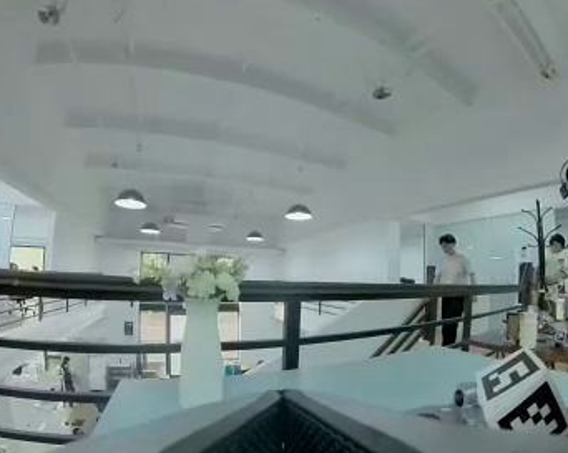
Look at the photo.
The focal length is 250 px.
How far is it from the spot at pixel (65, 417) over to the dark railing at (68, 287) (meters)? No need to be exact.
5.23 meters
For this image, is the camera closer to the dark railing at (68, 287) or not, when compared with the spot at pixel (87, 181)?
yep
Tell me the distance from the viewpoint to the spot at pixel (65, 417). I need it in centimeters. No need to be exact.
285 centimeters
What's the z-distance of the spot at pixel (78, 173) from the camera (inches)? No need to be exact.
166 inches
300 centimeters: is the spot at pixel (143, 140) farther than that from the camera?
yep
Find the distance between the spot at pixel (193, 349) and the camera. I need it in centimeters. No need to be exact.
43 centimeters
